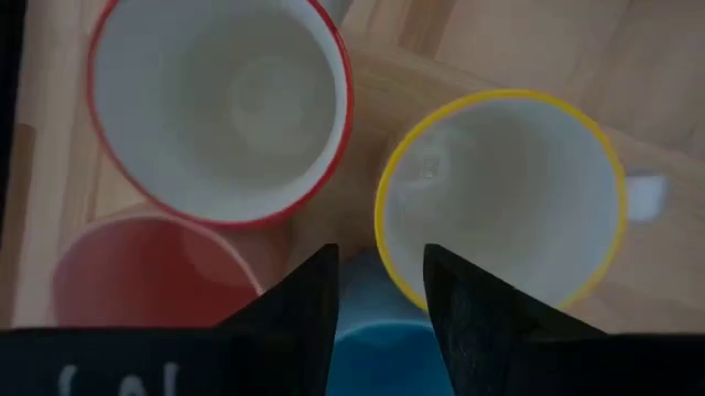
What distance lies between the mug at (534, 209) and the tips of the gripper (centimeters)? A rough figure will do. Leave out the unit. 8
